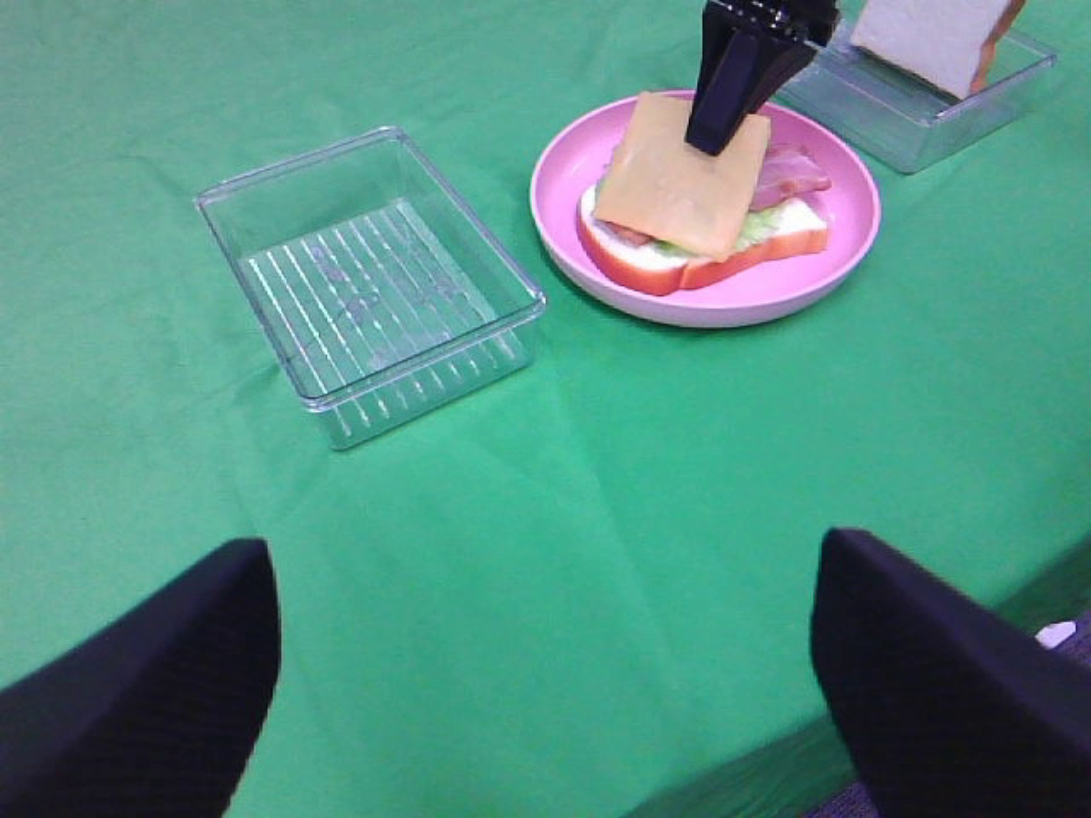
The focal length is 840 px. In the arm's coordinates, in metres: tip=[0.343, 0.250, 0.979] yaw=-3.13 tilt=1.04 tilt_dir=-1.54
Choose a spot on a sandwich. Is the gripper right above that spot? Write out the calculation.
Sandwich: at (675, 217)
Spot straight below the gripper: below the picture
Error right in the picture ~ 0.078 m
Error up in the picture ~ 0.330 m
Picture right, in the arm's axes = (cos(yaw), sin(yaw)) = (cos(-3.13), sin(-3.13)) = (-1.000, -0.012)
Picture up, in the arm's axes = (-sin(yaw), cos(yaw)) = (0.012, -1.000)
Move = error right * picture right + error up * picture up = 0.078 * (-1.000, -0.012) + 0.330 * (0.012, -1.000) = (-0.074, -0.331) m
New position = tip + move = (0.343, 0.250) + (-0.074, -0.331) = (0.269, -0.081) m
Distance to move = sqrt((-0.074)**2 + (-0.331)**2) = 0.339 m
Lined up (within 0.02 m)? 0.339 >= 0.02, so no
